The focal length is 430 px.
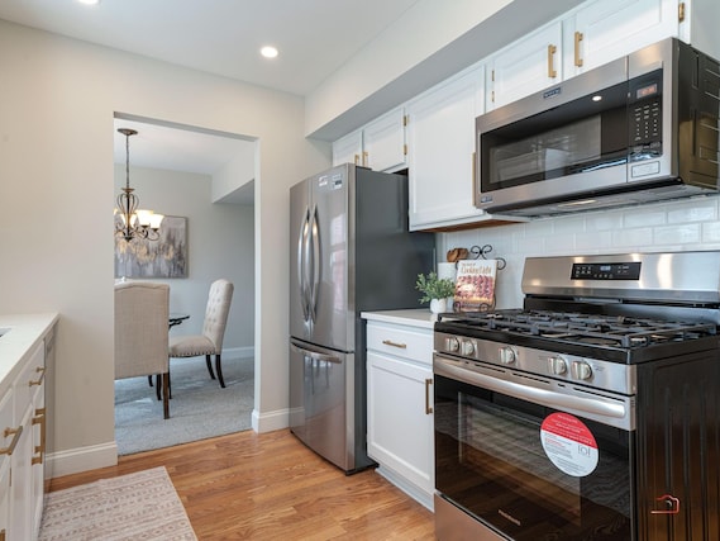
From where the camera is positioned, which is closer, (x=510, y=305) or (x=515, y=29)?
(x=515, y=29)

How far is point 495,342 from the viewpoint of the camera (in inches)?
61.6

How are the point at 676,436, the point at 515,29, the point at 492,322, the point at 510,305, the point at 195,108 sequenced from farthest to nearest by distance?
the point at 195,108 > the point at 510,305 > the point at 515,29 > the point at 492,322 > the point at 676,436

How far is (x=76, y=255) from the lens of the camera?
256 centimetres

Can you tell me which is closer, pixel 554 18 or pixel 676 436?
pixel 676 436

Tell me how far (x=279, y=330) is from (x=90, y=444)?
1.35 metres

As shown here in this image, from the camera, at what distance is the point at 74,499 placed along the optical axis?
2.20 meters

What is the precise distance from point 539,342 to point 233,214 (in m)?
5.54

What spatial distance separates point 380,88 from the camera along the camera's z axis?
101 inches

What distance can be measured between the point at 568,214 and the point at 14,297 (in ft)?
9.72

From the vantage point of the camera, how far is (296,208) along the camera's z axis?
10.1 ft

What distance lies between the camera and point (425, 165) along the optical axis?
253 cm

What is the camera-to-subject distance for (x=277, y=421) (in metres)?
3.22

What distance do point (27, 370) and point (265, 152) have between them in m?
2.25

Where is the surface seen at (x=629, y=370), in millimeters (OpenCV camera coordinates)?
(720, 267, 1169)

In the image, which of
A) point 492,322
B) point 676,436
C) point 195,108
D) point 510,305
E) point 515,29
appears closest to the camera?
point 676,436

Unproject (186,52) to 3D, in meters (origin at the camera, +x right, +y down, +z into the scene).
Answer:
(-1.11, -1.39, 2.77)

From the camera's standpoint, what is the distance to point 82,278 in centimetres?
257

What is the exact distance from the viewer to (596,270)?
1869 mm

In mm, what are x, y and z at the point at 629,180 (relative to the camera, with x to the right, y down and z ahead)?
(921, -307, 1494)

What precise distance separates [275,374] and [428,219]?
1655 mm

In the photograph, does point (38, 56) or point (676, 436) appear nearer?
point (676, 436)

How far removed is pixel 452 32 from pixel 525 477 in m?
1.91
